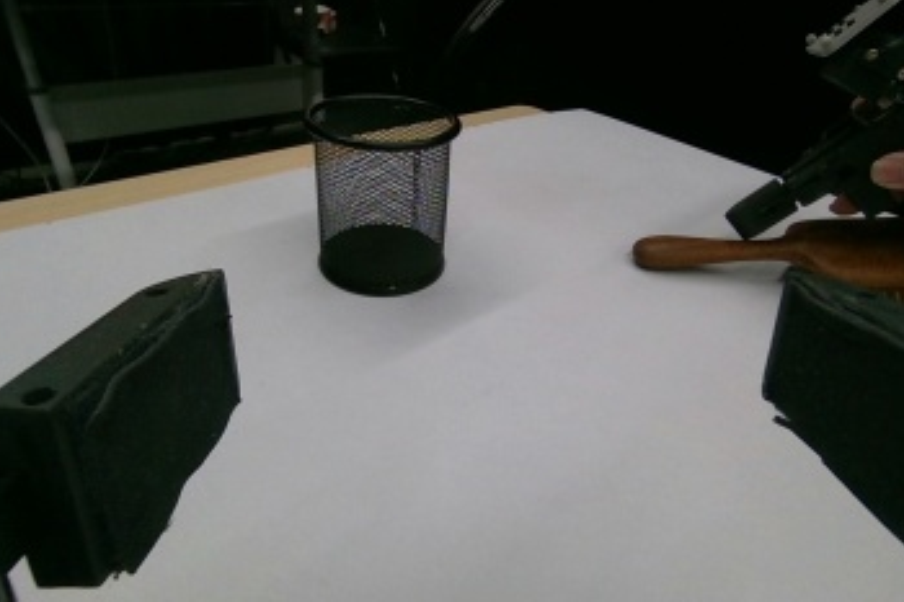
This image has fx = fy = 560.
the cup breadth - 73 millimeters.
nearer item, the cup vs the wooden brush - The cup.
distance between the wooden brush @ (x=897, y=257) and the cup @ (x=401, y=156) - 330 millimeters.
